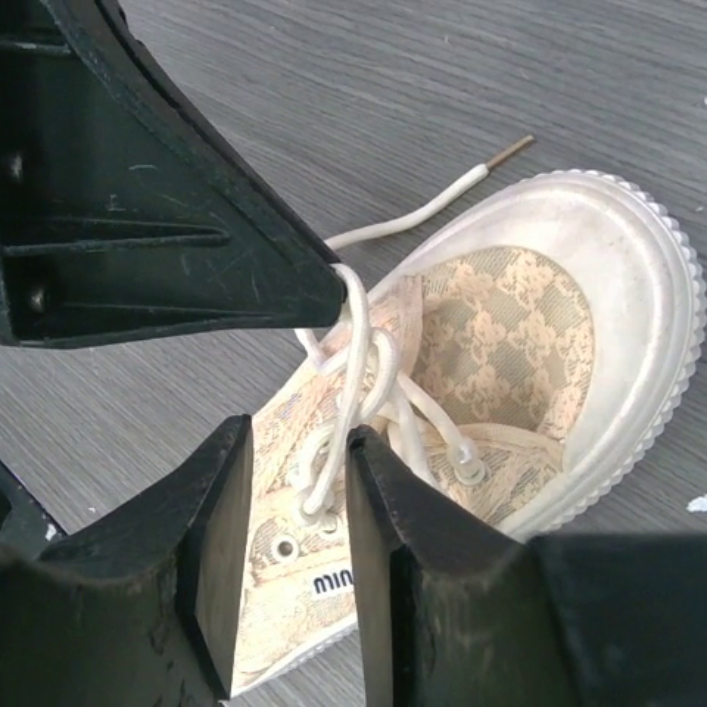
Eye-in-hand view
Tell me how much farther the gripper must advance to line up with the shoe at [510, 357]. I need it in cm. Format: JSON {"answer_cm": 4.6}
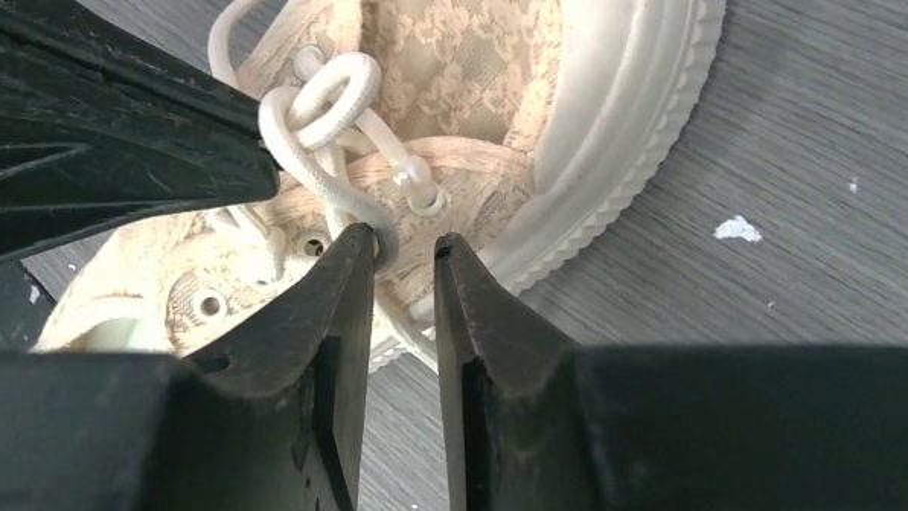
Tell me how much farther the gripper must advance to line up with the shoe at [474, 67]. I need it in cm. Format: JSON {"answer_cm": 3.9}
